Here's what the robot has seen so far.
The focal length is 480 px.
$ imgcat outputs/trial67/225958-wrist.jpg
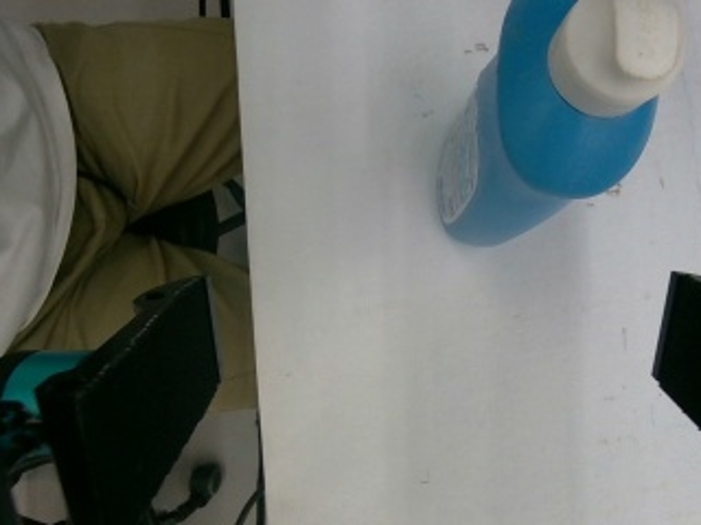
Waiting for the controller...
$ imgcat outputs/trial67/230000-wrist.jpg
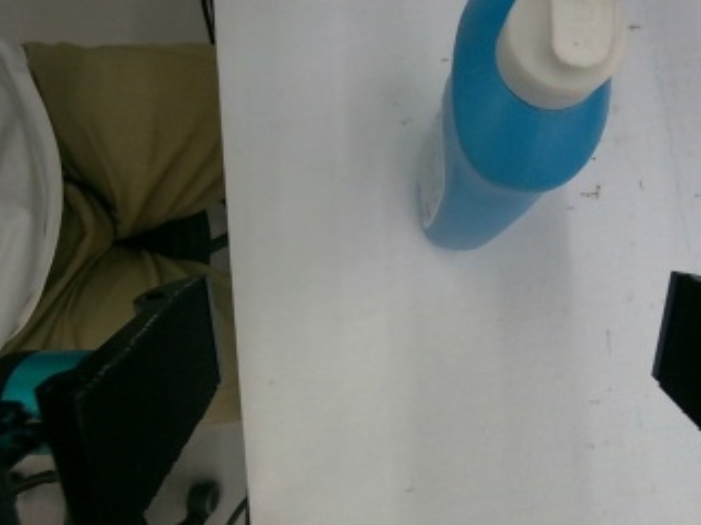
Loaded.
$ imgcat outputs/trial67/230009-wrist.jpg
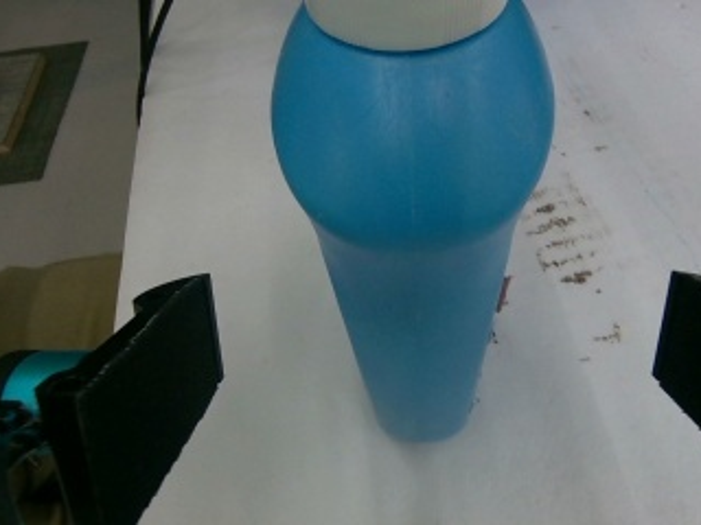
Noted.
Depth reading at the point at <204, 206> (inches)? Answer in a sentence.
It's roughly 11 in from the lens.
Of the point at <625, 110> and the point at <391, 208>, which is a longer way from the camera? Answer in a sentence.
The point at <625, 110> is more distant.
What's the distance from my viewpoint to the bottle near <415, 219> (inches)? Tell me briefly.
Close to 3 in.
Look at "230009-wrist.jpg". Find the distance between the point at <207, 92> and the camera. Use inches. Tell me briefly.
Roughly 14 in from the viewpoint.
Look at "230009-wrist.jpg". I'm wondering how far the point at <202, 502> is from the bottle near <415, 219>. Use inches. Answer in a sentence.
It's about 7 in.
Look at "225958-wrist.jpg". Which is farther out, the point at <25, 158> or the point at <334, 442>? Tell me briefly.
the point at <25, 158>
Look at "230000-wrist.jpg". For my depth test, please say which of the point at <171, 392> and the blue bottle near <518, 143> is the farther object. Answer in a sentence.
The farther one is the blue bottle near <518, 143>.
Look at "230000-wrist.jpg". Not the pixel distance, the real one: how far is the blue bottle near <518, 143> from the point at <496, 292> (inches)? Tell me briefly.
Best guess: 7 in.
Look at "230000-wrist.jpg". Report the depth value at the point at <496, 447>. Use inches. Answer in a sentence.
It's roughly 11 in from the lens.
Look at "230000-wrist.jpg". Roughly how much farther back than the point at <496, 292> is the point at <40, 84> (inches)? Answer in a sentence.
The point at <40, 84> is 5 in farther back.
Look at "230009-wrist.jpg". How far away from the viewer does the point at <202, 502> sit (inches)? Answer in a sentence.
It's about 8 in away.
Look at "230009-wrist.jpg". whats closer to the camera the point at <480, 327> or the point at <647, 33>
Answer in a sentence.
The point at <480, 327> is nearer.
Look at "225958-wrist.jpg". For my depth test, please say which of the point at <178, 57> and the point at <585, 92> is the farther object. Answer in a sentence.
The point at <178, 57> is the more distant one.
